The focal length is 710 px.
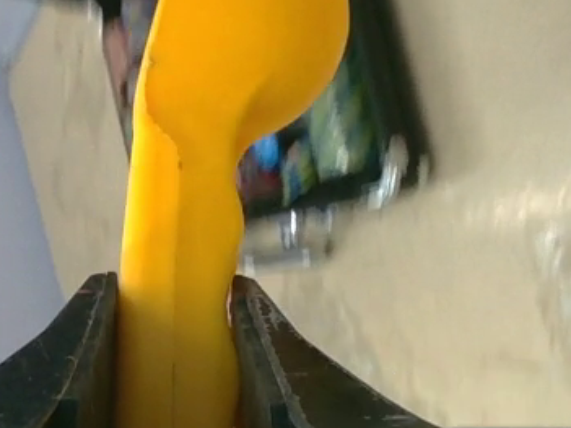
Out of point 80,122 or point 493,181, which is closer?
point 493,181

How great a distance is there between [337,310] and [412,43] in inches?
7.12

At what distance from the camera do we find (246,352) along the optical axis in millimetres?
108

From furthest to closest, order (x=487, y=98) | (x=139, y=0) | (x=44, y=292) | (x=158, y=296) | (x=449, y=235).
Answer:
(x=44, y=292) > (x=139, y=0) > (x=449, y=235) > (x=487, y=98) > (x=158, y=296)

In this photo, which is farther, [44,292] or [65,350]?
[44,292]

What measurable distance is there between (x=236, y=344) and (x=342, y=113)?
0.889 ft

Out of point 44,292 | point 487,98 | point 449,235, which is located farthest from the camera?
point 44,292

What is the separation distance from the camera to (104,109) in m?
0.712

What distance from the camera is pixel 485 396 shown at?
0.392 m

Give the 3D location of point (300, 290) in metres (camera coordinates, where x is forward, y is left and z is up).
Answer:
(0.503, -0.008, -0.054)

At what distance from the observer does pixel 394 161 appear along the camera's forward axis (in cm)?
36.5

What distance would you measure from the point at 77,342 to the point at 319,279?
1.273 feet

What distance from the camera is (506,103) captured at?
34.9cm

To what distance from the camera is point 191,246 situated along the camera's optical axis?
12.8 centimetres

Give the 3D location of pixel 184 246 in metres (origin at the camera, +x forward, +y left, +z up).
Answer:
(0.127, 0.019, -0.006)

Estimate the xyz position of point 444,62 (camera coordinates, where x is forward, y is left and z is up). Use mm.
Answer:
(371, -79, 77)

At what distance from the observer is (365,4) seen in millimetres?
374

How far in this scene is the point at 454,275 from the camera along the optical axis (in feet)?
1.286

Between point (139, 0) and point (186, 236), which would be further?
point (139, 0)

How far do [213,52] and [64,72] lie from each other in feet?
2.294

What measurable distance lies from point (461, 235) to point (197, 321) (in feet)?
0.928

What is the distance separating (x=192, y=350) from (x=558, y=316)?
27.1 centimetres

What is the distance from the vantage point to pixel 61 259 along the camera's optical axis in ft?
2.981
